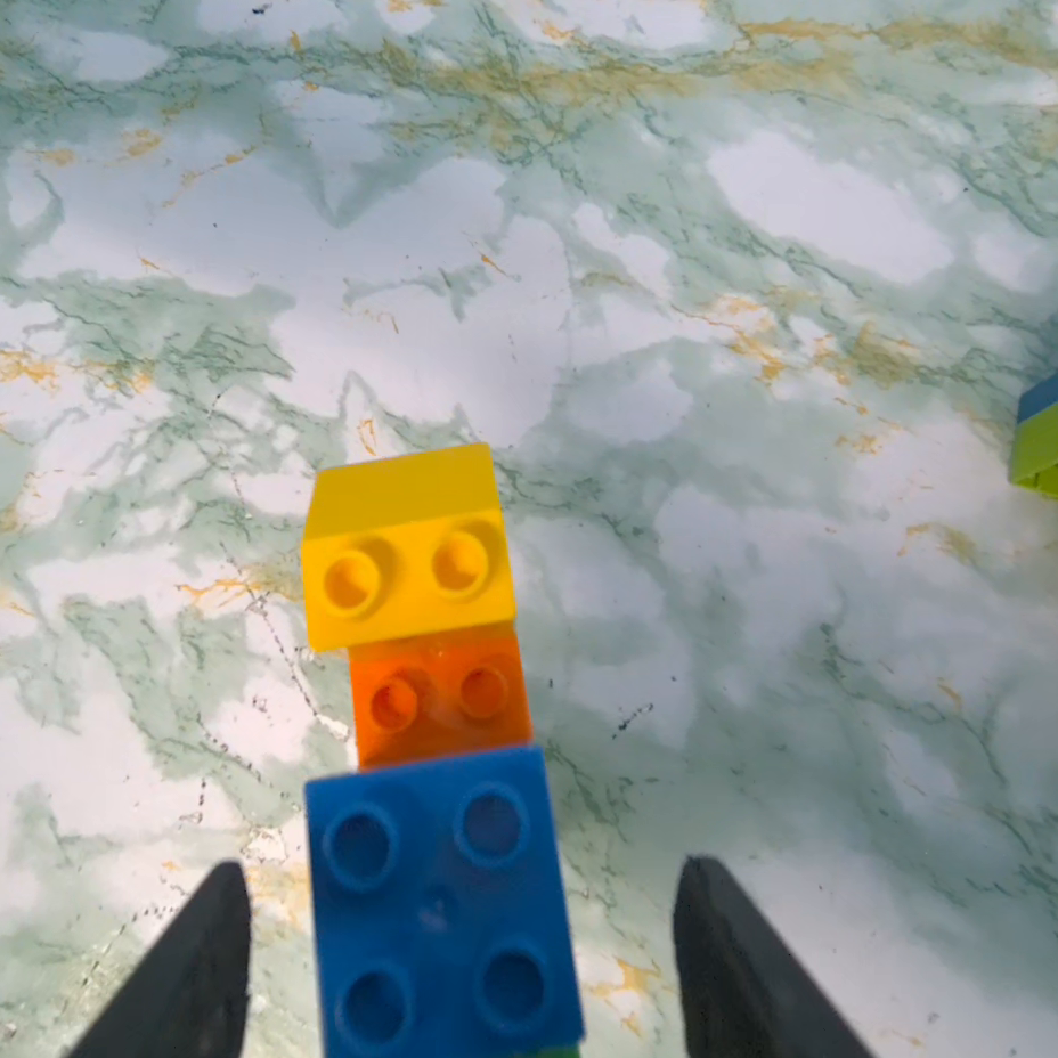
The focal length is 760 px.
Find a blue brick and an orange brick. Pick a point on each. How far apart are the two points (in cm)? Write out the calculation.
Blue brick: at (448, 984), depth ≈ 9.1 cm
Orange brick: at (440, 694), depth ≈ 11.9 cm
Gap in the image plane ≈ 2.5 cm
Depth gap = 11.9 - 9.1 = 2.8 cm
Distance = √(gap in the image plane² + depth gap²) = √(2.5² + 2.8²) = 3.8 cm
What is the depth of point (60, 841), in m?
0.22
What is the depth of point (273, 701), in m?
0.23
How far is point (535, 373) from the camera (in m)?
0.26
